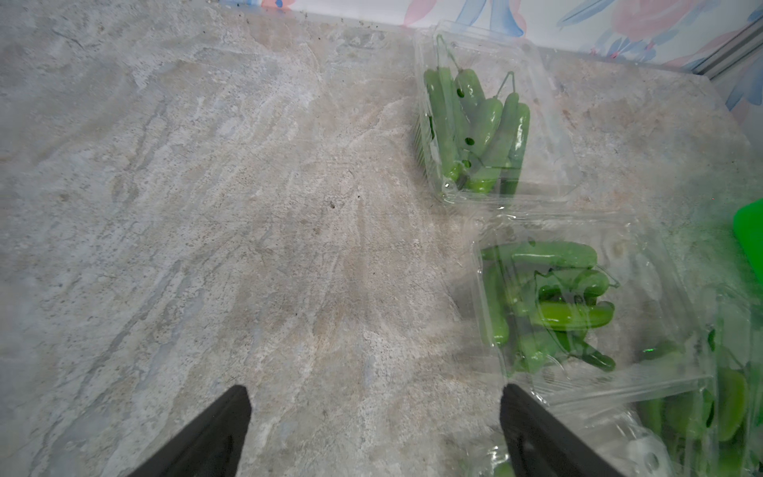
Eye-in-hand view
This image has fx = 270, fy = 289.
[request] How much distance separates the camera from the container at column 475, row 158?
[reply] Approximately 24.0 cm.
[request] What's the remaining forward stroke to the curved green pepper at column 560, row 254?
[reply] Approximately 13.2 cm.
[request] Do the fingers need to come up or go down in the wrist cam's view to aim at the container at column 475, row 158?
[reply] Up.
